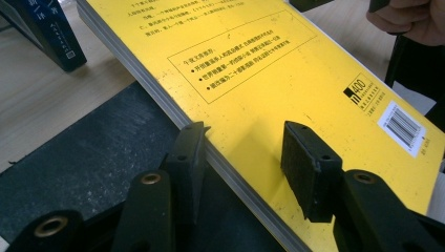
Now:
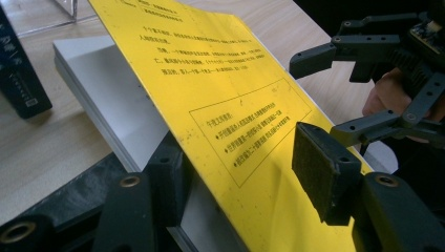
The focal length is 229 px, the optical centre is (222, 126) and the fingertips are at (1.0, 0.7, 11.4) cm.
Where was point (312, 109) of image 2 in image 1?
[317, 35]
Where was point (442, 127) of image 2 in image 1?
out of view
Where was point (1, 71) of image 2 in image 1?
[44, 21]
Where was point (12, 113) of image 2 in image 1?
[58, 70]
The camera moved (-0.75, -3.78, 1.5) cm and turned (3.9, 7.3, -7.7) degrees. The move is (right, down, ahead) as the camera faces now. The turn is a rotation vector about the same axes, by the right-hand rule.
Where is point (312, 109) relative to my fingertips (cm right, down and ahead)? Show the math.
Same point in image 1: (317, 35)
Lens distortion: small
Corrected for the turn = (317, 35) rotated by (-3.9, -7.3, 7.7) degrees = (292, 67)
Shift in y = 67 - 109 = -42 px
Pixels from centre = 67 - 126 = -59 px
Depth = (focal length * move down - pixels from centre * move ahead) / shift = (229 * (-3.78) - (-59) * 1.5) / (-42) = (-865.62 - (-88.5)) / (-42) = -777.12 / (-42) = 18.5 cm
Right of the camera = (x - centre x) * depth / focal length = (312 - 222) * 18.5 / 229 = 7.3 cm
Down from the camera = (y - centre y) * depth / focal length = (109 - 126) * 18.5 / 229 = -1.4 cm
From the fingertips = (right, down, depth) - fingertips = (7.3, -1.4, 18.5) - (1.0, 0.7, 11.4) = (6.3, -2.1, 7.1) cm
Between the fingers? no
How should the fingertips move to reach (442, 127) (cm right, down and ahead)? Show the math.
Same point in image 1: out of view, so can't triangulate
Depth by eye ~ 13.9 cm
Right of the camera ~ 13.5 cm
Down from the camera ~ 0.1 cm
From the fingertips = (right, down, depth) - fingertips = (13.5, 0.1, 13.9) - (1.0, 0.7, 11.4) = (12.5, -0.6, 2.5) cm
Between the fingers? no
